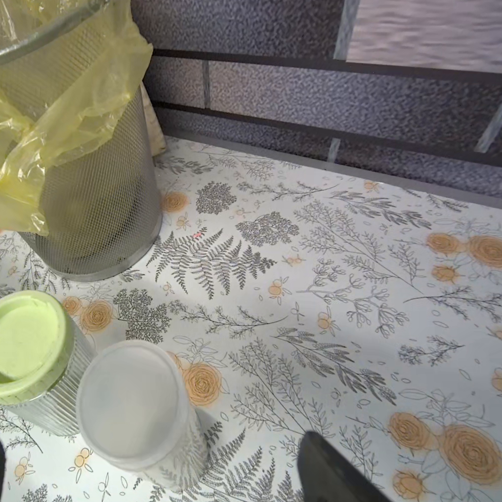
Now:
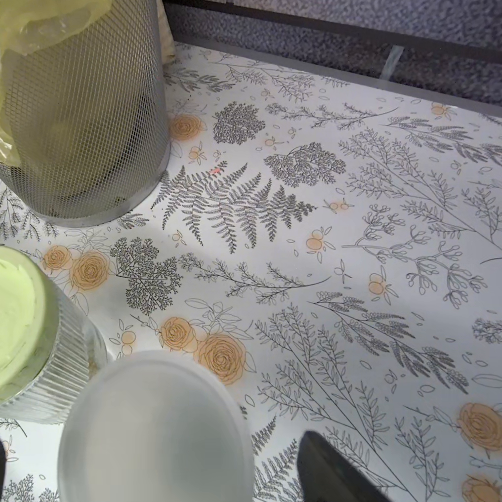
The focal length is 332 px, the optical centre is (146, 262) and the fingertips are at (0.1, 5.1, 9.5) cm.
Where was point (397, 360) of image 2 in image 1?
[340, 380]
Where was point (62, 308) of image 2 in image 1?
[77, 337]
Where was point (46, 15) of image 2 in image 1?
[72, 147]
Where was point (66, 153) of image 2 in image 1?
[80, 224]
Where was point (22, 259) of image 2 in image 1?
[50, 298]
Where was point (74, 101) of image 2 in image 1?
[87, 187]
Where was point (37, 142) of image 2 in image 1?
[59, 217]
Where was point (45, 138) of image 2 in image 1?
[64, 214]
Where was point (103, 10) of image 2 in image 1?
[106, 139]
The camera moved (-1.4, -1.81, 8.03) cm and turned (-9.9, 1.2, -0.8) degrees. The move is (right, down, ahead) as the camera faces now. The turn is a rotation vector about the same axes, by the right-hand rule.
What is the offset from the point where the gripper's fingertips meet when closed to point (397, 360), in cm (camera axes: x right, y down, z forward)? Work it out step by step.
Match in image 1: (340, 380)
Lens distortion: small
With the camera's turn undone = (340, 380) rotated by (9.9, -1.2, 0.8) degrees = (321, 320)
Parallax in x = 321 − 397 = -76 px
Pixels from centre = 321 − 146 = 175 px
Depth = (focal length × move right − pixels from centre × move ahead) / parallax = (332 × (-1.4) − 175 × 8.03) / (-76) = (-464.8 − 1405.25) / (-76) = -1870.05 / (-76) = 24.6 cm
Right of the camera ≈ 18.6 cm
Down from the camera ≈ 6.8 cm
Offset = (right, down, depth) − fingertips = (18.6, 6.8, 24.6) − (0.1, 5.1, 9.5) = (18.5, 1.7, 15.1) cm
Between the fingers? no
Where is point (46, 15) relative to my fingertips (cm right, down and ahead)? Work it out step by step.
Match in image 1: (72, 147)
Lens distortion: small
With the camera's turn undone = (72, 147) rotated by (9.9, -1.2, 0.8) degrees = (61, 76)
Parallax in y = 76 − 15 = 61 px
Pixels from centre = 76 − 262 = -186 px
Depth = (focal length × move down − pixels from centre × move ahead) / parallax = (332 × (-1.81) − (-186) × 8.03) / 61 = (-600.92 − (-1493.58)) / 61 = 892.66 / 61 = 14.6 cm
Right of the camera ≈ -4.4 cm
Down from the camera ≈ -10.2 cm
Offset = (right, down, depth) − fingertips = (-4.4, -10.2, 14.6) − (0.1, 5.1, 9.5) = (-4.5, -15.3, 5.1) cm
Between the fingers? no
